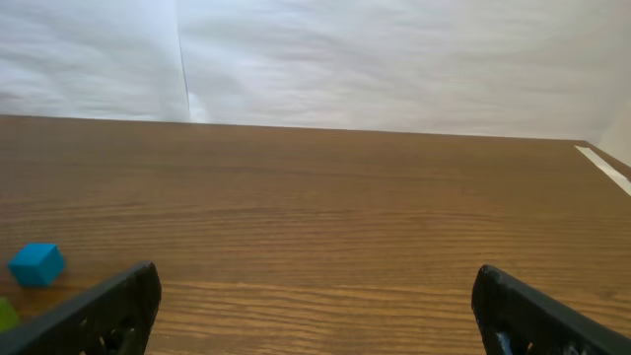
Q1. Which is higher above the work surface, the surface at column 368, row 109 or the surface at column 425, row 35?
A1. It's the surface at column 425, row 35.

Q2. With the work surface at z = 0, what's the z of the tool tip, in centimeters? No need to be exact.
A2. The tips are 18 centimeters up.

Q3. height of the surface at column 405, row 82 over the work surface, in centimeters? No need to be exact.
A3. It's 10 centimeters up.

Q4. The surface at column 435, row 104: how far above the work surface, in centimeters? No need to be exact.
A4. It's 6 centimeters up.

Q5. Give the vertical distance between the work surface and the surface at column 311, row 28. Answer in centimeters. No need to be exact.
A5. Its height is 18 centimeters.

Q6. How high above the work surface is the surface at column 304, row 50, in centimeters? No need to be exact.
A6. It's 15 centimeters up.

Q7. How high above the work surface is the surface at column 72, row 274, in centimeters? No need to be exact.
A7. It's 0 centimeters up.

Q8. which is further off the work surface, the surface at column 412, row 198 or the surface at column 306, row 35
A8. The surface at column 306, row 35 is higher.

